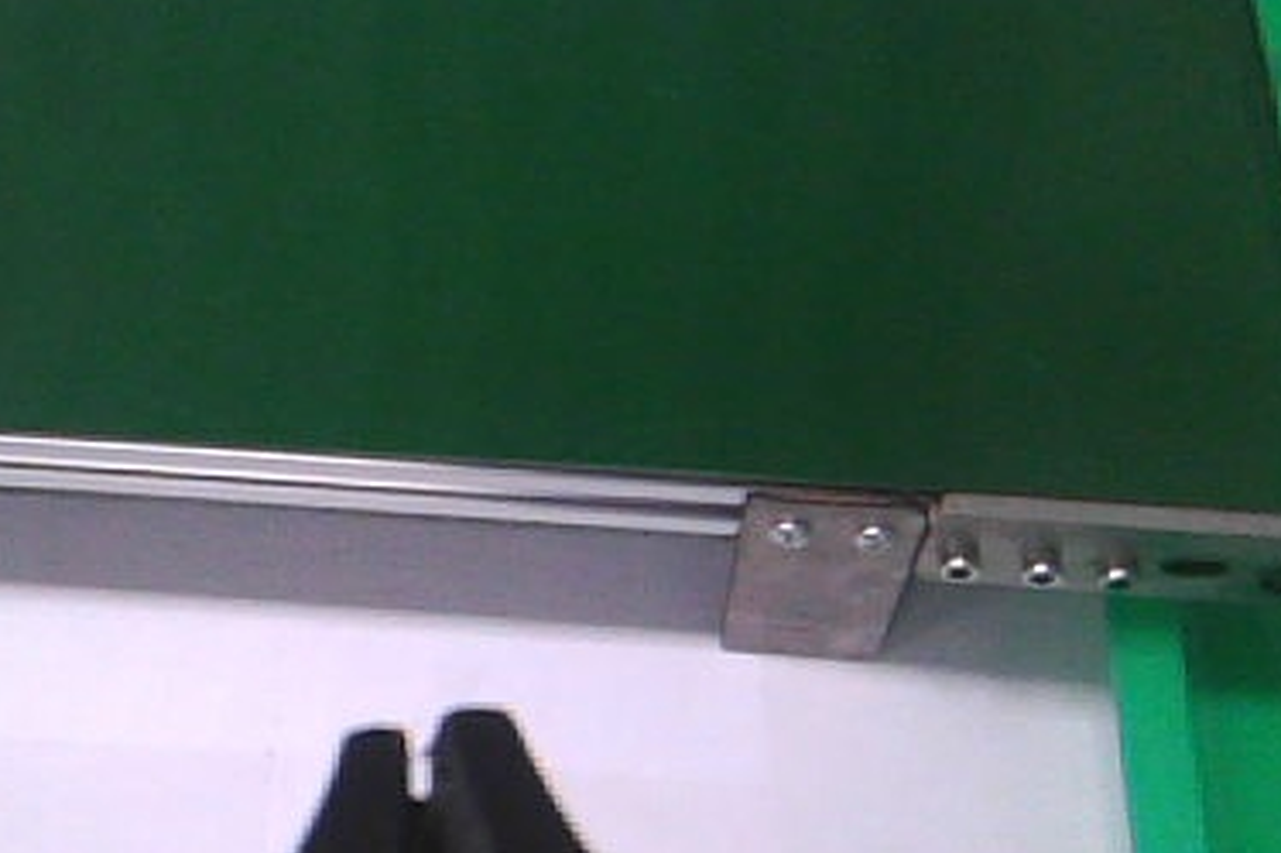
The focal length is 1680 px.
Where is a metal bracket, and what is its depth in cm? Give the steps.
Position in the image: (823, 556)
Edge pixels: (734, 567), (908, 579)
Apparent span = √((908 − 734)² + (579 − 567)²) = 174 px
Physical span ≈ 3.4 cm
Depth = focal length × physical span ÷ apparent span = 1680 × 3.4 ÷ 174 = 32.8 cm
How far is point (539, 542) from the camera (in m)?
0.388
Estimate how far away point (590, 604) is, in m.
0.379
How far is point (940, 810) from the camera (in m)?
0.351
